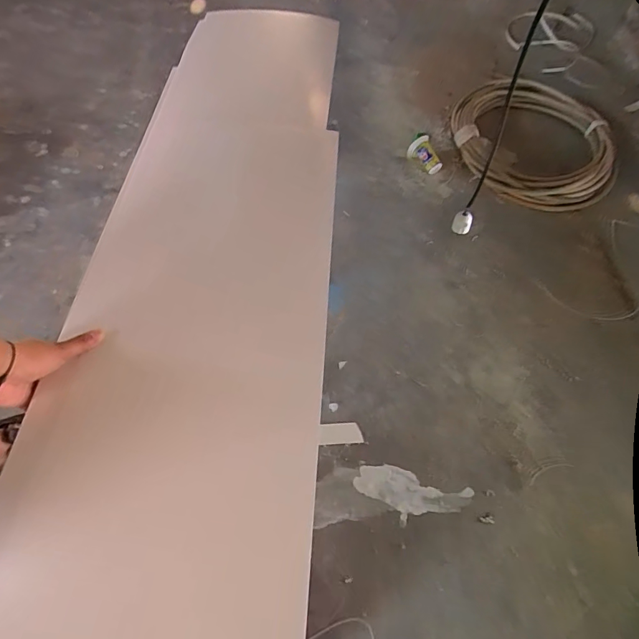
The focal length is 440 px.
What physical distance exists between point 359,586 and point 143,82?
144.3 centimetres

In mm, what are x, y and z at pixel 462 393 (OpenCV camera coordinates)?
(291, 151, 893)

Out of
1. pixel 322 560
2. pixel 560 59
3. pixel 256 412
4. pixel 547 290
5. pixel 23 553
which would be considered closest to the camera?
pixel 23 553

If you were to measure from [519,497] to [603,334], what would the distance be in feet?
1.295

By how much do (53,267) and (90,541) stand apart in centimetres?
72.2

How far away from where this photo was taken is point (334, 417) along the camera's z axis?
2.878ft

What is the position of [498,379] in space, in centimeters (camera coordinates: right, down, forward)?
(37.4, 12.5, 91.7)

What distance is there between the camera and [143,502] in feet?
1.829

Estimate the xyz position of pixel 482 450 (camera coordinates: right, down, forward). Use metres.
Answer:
(0.313, 0.252, 0.844)

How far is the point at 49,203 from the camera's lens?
1112mm

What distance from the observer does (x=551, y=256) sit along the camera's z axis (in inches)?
40.05

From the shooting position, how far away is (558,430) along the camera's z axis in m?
0.859

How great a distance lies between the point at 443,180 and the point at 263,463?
2.765ft

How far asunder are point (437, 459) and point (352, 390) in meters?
0.209

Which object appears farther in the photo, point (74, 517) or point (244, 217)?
point (244, 217)

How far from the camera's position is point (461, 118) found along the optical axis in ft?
3.930

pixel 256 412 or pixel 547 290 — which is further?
pixel 547 290

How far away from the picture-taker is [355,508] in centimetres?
80.4

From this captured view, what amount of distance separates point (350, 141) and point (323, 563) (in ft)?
3.308

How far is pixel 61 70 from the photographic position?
1.363 metres

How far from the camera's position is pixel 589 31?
1.248 metres

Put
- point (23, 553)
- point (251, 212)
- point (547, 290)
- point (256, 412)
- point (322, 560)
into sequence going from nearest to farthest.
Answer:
point (23, 553) < point (256, 412) < point (322, 560) < point (251, 212) < point (547, 290)
